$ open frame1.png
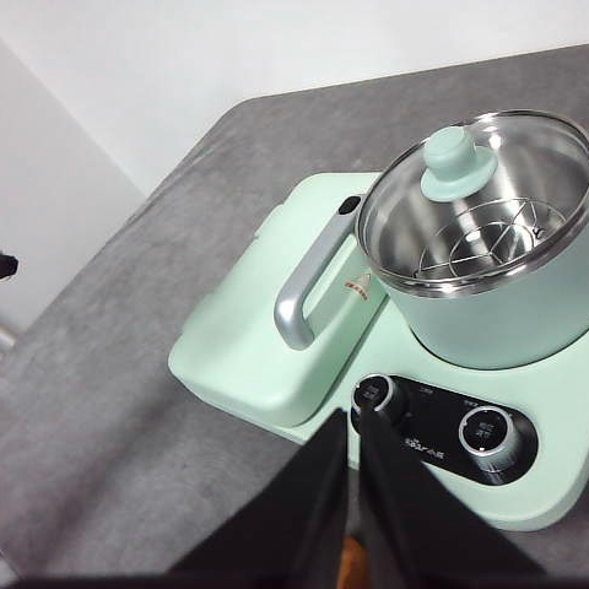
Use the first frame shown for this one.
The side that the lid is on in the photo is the right.
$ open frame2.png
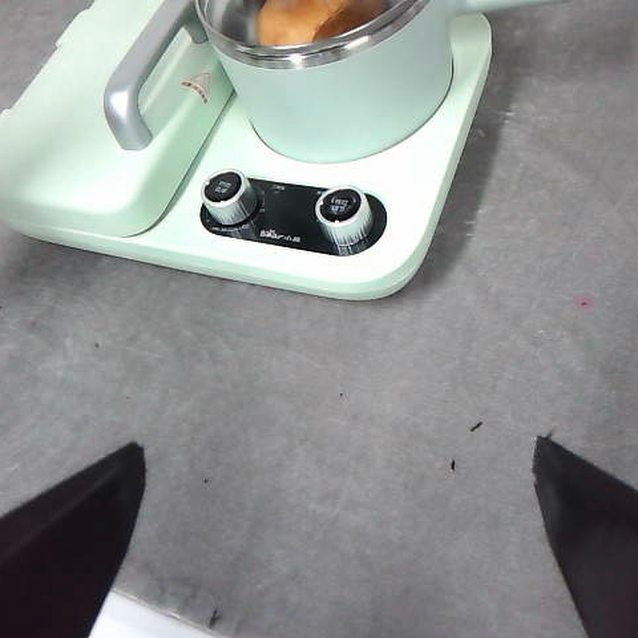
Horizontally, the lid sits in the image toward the left.
